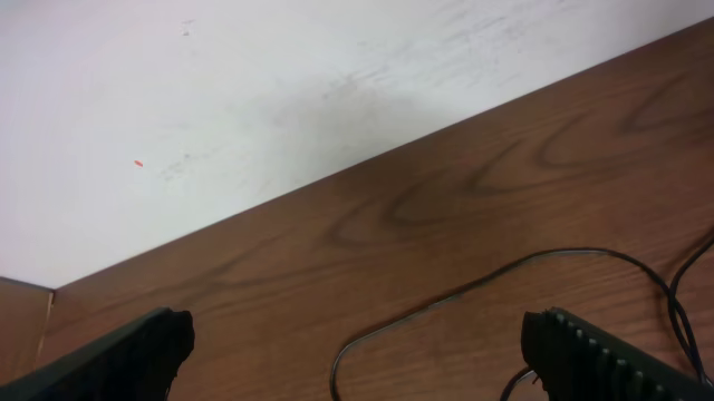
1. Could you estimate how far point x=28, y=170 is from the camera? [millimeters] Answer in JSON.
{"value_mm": 415}
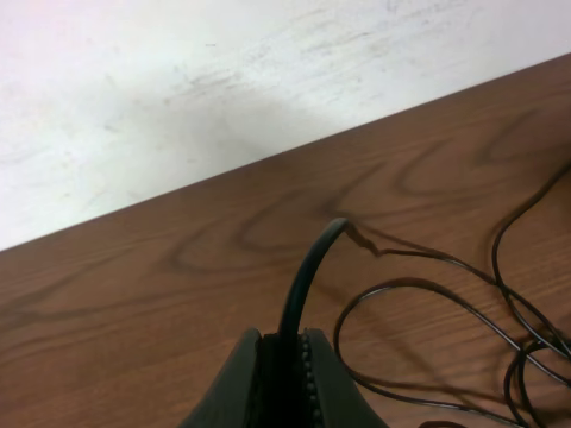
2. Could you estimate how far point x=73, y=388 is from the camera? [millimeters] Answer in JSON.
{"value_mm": 414}
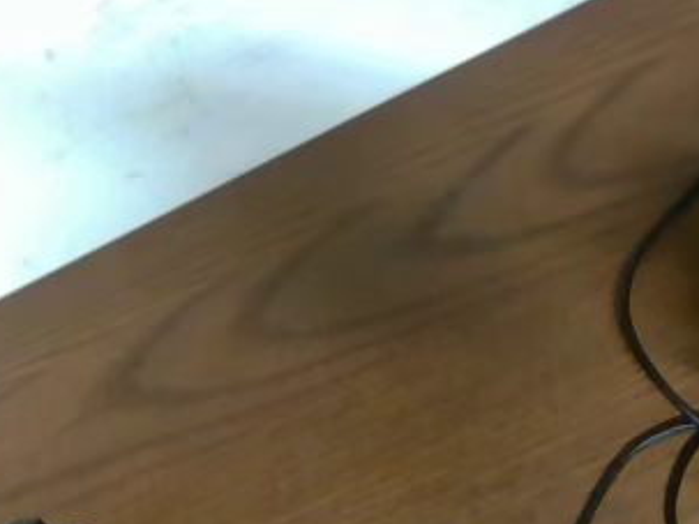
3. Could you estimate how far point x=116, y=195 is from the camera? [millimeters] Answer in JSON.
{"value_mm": 471}
